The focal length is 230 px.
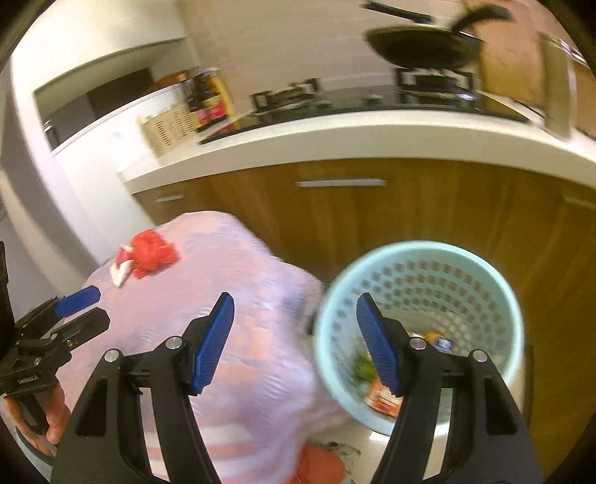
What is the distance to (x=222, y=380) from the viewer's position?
0.19 metres

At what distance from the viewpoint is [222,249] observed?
0.33 metres

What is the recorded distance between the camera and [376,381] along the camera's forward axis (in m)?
0.33

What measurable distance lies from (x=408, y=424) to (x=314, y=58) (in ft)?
3.15

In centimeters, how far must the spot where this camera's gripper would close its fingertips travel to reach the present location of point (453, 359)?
8.8

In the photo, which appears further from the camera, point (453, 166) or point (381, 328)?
point (453, 166)

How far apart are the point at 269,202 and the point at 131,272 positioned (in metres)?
0.32

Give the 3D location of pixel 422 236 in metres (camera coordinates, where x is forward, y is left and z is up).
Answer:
(0.380, -0.231, 0.012)

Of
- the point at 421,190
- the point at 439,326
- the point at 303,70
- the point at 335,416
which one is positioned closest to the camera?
the point at 335,416

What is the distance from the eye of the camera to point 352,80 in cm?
67.7

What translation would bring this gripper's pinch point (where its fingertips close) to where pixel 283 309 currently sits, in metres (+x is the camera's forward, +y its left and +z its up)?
(0.129, 0.016, -0.041)

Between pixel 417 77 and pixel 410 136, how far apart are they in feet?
1.09

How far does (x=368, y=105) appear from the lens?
0.32m

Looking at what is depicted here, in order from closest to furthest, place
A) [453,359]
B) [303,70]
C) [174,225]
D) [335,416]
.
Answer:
[453,359]
[335,416]
[174,225]
[303,70]

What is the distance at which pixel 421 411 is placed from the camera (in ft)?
0.14

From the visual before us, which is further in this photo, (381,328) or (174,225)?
(174,225)

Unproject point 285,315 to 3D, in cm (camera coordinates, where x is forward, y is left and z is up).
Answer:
(25.5, 1.3, -8.4)

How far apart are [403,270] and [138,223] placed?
80.7cm

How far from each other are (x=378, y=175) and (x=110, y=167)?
781 mm

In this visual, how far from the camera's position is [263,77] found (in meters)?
0.77

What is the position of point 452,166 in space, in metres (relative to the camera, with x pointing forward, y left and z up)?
(0.268, -0.228, 0.112)

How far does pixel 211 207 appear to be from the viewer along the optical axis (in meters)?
0.55

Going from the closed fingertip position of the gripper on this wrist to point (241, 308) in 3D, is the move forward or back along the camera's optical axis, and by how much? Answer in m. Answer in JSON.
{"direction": "forward", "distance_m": 0.117}

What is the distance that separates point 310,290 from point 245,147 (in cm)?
26.6

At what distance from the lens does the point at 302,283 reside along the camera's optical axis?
12.96 inches

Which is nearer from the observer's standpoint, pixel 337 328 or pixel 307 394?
pixel 307 394

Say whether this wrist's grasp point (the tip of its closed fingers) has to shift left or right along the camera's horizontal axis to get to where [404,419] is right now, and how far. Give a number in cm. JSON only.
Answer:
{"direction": "right", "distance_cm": 2.7}
